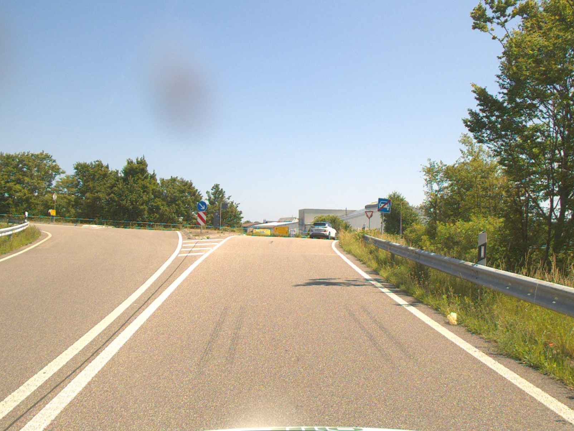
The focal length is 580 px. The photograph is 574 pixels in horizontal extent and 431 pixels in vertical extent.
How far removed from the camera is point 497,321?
7457mm

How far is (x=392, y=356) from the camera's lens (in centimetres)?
629

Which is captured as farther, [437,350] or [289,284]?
[289,284]

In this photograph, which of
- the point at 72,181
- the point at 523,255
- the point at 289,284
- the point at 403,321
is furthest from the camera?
the point at 72,181

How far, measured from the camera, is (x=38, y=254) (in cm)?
2040

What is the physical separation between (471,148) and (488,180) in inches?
88.3

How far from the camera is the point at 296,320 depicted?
8.26 metres

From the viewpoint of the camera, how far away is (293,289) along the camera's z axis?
38.1 feet

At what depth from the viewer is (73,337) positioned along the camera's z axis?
7047 millimetres

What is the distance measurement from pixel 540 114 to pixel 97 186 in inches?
2473

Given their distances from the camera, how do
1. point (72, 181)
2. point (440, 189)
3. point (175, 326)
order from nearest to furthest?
point (175, 326)
point (440, 189)
point (72, 181)

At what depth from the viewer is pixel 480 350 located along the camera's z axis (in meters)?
6.54

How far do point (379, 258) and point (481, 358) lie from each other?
38.7 feet

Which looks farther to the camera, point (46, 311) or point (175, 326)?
point (46, 311)

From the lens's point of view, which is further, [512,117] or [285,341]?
[512,117]

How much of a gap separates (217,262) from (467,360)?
38.3ft

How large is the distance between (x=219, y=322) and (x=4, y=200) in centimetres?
7297

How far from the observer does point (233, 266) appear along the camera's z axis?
16050 millimetres

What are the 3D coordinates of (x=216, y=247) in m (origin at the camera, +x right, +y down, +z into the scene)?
(-3.02, 1.30, 24.82)

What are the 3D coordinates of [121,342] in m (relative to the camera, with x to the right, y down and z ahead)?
(-1.94, 1.41, 6.79)

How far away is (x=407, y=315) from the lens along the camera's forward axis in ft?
28.5

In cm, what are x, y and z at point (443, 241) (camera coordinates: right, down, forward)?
(732, 114, 2712)

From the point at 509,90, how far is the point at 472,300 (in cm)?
1128
